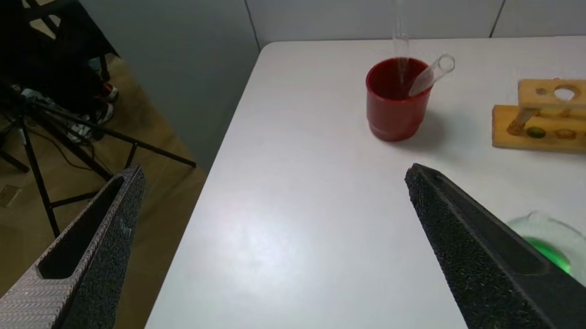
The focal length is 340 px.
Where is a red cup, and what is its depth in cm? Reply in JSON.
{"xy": [394, 110], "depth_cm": 42.0}
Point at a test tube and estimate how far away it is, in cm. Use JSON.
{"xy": [422, 81], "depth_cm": 42.4}
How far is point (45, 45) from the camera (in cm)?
151.6
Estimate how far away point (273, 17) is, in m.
0.632
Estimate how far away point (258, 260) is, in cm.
45.3
